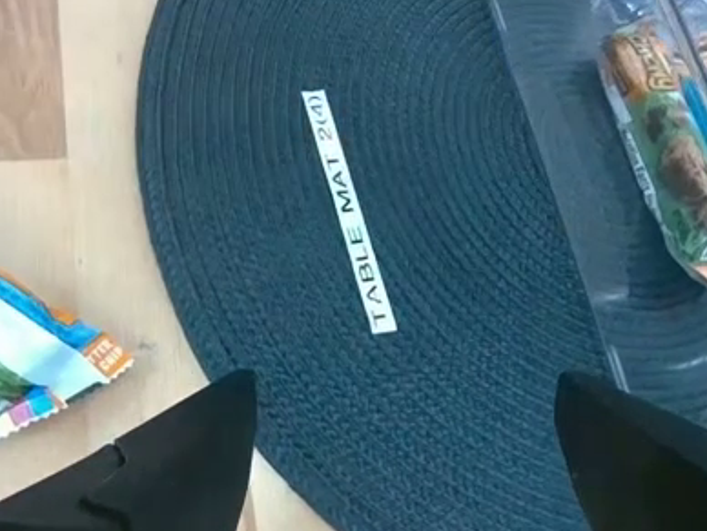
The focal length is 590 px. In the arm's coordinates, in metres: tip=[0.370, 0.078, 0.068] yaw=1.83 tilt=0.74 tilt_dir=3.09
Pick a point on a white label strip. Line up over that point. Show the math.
White label strip: pixel (350, 207)
Spot straight below the gripper: (317, 432)
Error right in the image ≈ 0.011 m
Error up in the image ≈ 0.078 m
Image right, in the arm's axes = (cos(yaw), sin(yaw)) = (cos(1.83), sin(1.83)) = (-0.256, 0.967)
Image up, in the arm's axes = (-sin(yaw), cos(yaw)) = (-0.967, -0.256)
Move = error right × image right + error up × image up = 0.011 × (-0.256, 0.967) + 0.078 × (-0.967, -0.256) = (-0.078, -0.009) m
Goal = tip + move = (0.370, 0.078) + (-0.078, -0.009) = (0.292, 0.069) m
Length of the move = √((-0.078)² + (-0.009)²) = 0.079 m
Already lined up (within 0.02 m)? 0.079 ≥ 0.02, so no
